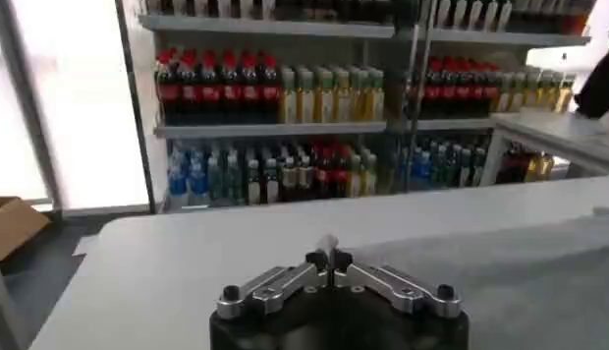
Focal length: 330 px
farther from camera: the spot at (515, 100) or the spot at (119, 292)?
Answer: spot at (515, 100)
I'd like to know the distance between the spot at (4, 240) and the spot at (522, 25). (in metres) Digits only.
Answer: 2.46
Distance of the spot at (481, 19) from the lens? (in metres) Digits only.
Answer: 1.34
